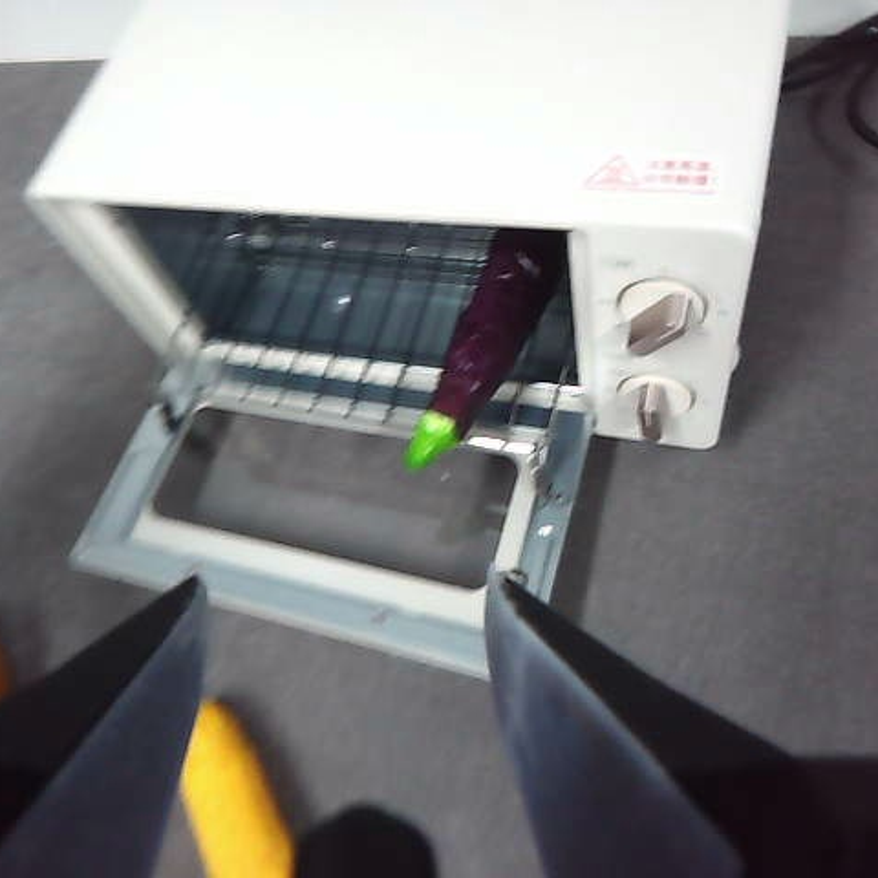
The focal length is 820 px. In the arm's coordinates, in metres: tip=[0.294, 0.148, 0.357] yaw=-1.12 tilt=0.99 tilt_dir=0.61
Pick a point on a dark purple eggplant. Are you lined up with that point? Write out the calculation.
Dark purple eggplant: at (494, 324)
Going straight down, the gripper lands at: (503, 875)
Offset right in the picture ~ 0.027 m
Offset up in the picture ~ 0.236 m
Picture right, in the arm's axes = (cos(yaw), sin(yaw)) = (cos(-1.12), sin(-1.12)) = (0.436, -0.900)
Picture up, in the arm's axes = (-sin(yaw), cos(yaw)) = (0.900, 0.436)
Move = offset right * picture right + offset up * picture up = 0.027 * (0.436, -0.900) + 0.236 * (0.900, 0.436) = (0.224, 0.079) m
Goal = tip + move = (0.294, 0.148) + (0.224, 0.079) = (0.518, 0.227) m
Length of the move = sqrt(0.224**2 + 0.079**2) = 0.238 m
Lined up (within 0.02 m)? 0.238 >= 0.02, so no
